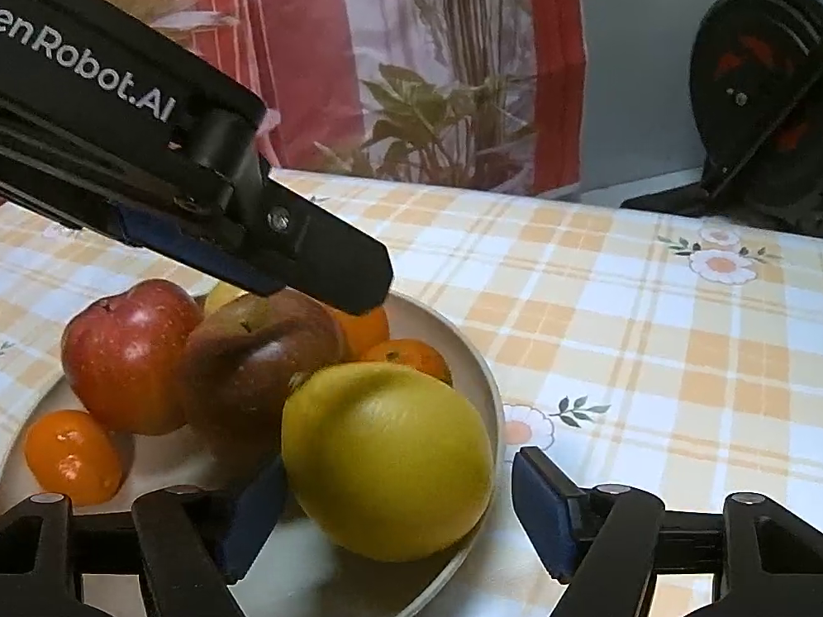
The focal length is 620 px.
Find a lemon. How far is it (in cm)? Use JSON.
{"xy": [387, 455], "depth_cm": 12.8}
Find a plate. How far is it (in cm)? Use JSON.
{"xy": [301, 578], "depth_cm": 18.6}
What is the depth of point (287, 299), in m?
0.211
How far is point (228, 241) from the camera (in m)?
0.115
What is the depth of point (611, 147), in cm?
140.0
